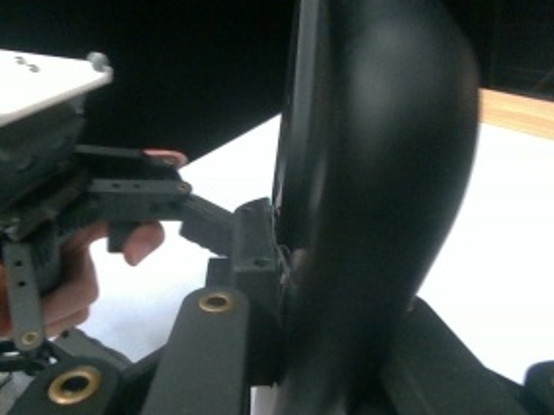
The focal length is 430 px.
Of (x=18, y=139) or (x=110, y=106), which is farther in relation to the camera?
(x=110, y=106)

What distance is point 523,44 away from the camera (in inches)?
54.18

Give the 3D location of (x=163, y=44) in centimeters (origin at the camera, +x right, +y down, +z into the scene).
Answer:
(-25.8, -37.1, 94.7)

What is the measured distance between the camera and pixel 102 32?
0.837 m

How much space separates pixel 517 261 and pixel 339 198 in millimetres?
312

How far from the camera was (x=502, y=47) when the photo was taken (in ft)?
4.631

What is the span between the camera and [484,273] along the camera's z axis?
31.1cm

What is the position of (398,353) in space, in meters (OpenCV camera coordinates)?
(0.019, 0.023, 0.068)

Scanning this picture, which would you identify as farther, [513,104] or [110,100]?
[110,100]

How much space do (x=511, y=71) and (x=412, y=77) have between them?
163.6cm

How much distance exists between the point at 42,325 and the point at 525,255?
0.309 m

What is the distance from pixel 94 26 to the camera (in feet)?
2.695

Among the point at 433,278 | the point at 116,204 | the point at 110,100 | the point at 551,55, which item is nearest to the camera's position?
the point at 116,204

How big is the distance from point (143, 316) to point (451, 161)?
347mm

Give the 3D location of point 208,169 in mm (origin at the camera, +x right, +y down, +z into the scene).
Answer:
(-84, -46, 515)

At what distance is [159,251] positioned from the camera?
1.353 feet

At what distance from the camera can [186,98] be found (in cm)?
104.0

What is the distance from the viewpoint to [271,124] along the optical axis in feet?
1.867

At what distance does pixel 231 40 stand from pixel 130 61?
11.57 inches

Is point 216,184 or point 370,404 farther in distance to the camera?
point 216,184

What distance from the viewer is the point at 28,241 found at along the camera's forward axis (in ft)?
0.566

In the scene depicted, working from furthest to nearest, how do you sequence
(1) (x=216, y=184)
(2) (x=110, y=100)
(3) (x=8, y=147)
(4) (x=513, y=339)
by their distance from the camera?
(2) (x=110, y=100)
(1) (x=216, y=184)
(4) (x=513, y=339)
(3) (x=8, y=147)

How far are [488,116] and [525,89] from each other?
115.0 cm
